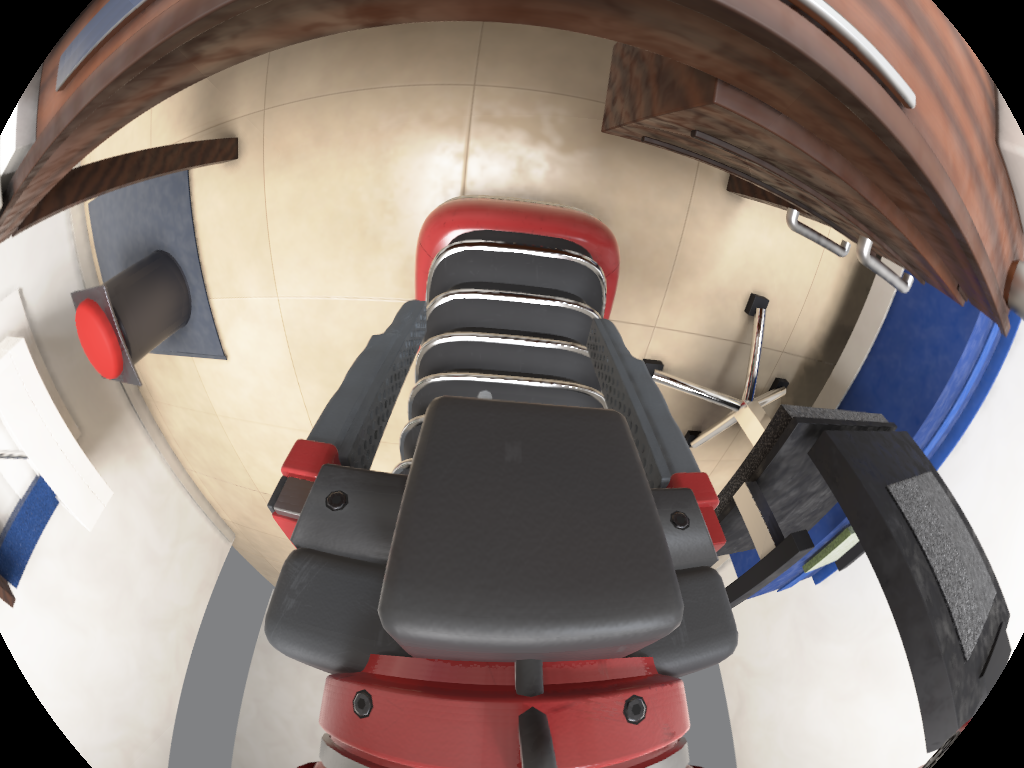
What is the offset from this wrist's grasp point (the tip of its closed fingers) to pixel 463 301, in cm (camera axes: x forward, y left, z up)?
(41.0, 8.2, 11.2)

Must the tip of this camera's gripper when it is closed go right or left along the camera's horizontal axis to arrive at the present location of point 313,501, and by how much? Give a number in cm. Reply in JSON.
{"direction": "left", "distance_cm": 3.6}

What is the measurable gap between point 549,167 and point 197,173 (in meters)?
1.115

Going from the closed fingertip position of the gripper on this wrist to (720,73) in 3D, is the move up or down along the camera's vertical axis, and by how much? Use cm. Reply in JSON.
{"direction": "up", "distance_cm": 13.6}

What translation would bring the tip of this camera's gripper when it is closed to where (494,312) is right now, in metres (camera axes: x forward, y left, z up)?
(0.412, 0.028, 0.092)

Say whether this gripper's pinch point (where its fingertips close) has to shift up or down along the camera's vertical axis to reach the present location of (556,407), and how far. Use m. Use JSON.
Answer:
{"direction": "down", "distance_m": 0.033}

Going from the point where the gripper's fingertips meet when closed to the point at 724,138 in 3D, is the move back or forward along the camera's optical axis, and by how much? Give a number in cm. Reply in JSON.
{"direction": "forward", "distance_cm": 2.8}

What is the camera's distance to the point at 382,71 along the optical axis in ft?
1.803

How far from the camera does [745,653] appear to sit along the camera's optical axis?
1.436 m

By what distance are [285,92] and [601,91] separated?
2.727 ft

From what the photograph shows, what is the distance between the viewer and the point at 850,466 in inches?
14.02

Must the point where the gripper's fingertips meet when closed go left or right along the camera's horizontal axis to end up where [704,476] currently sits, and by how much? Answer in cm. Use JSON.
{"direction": "right", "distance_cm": 5.4}

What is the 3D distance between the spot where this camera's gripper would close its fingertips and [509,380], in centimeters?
34.6

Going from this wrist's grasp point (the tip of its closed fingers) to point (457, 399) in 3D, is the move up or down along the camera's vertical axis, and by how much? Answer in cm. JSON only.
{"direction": "down", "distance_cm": 3.2}

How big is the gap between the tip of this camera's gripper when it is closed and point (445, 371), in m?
0.389

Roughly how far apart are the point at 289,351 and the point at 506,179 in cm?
90.2

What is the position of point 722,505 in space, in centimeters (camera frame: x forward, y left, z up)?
(67.6, -50.2, -29.0)

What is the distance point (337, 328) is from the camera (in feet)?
3.210

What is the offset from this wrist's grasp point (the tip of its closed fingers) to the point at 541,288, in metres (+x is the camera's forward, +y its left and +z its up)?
(0.437, -0.055, 0.143)

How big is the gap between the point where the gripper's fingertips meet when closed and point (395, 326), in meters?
0.057
